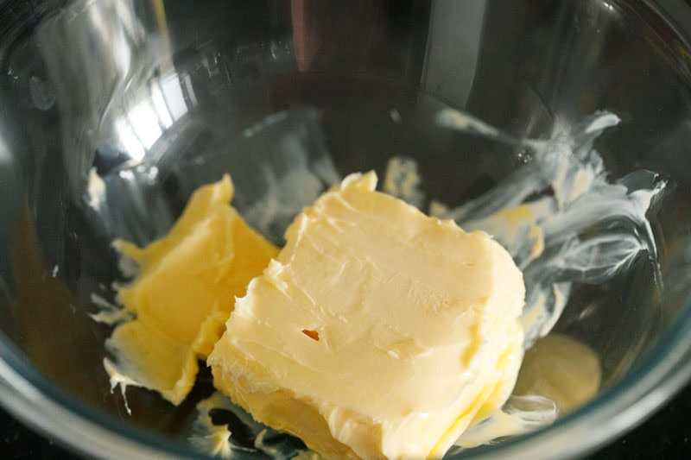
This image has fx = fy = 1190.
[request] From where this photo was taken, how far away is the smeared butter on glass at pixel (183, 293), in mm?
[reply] 344mm
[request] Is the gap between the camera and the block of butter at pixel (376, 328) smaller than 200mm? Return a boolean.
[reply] false
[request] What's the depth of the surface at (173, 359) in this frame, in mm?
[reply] 337mm
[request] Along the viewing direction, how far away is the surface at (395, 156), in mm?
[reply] 382mm
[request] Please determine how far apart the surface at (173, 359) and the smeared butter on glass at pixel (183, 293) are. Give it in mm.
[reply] 19mm
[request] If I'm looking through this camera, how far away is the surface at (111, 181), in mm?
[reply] 365mm
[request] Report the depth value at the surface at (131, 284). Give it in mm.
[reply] 354mm
